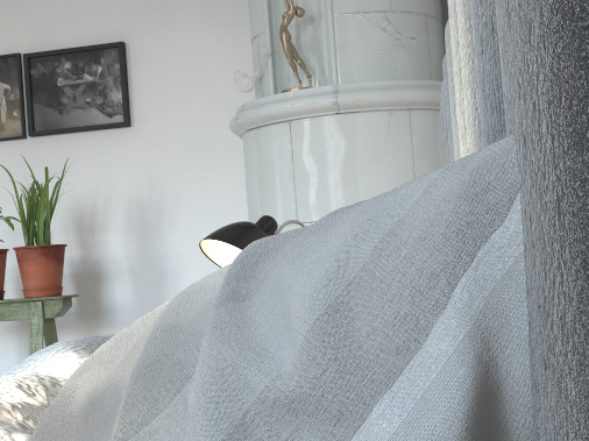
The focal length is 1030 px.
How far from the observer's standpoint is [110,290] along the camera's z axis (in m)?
3.95

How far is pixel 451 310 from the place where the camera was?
369 millimetres

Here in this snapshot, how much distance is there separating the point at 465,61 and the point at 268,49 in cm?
262

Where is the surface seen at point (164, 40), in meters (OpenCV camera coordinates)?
(-0.50, -0.70, 3.96)

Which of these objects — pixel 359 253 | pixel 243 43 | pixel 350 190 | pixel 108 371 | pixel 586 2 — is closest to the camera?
pixel 586 2

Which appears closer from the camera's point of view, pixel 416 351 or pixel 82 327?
pixel 416 351

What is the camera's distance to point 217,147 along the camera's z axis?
3918 mm

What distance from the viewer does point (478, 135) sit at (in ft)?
2.10

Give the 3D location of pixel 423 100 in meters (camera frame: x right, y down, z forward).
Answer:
(0.37, -0.35, 3.09)

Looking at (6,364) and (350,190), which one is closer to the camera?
(350,190)

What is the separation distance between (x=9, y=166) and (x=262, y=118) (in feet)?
4.43

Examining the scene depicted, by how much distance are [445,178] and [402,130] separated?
2736 millimetres

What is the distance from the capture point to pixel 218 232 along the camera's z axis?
6.85ft

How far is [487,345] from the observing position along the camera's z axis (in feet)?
1.22

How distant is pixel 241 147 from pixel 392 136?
3.14ft

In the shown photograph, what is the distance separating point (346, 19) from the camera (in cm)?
314

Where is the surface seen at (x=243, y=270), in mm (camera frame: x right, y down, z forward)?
(-22, 22, 455)

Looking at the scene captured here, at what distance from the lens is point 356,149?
121 inches

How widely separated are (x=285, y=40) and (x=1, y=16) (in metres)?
1.47

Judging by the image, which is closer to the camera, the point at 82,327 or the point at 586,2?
the point at 586,2

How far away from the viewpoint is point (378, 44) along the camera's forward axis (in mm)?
3147

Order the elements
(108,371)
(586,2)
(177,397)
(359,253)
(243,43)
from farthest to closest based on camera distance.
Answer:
(243,43) > (108,371) > (177,397) > (359,253) > (586,2)

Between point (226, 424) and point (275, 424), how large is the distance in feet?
0.06
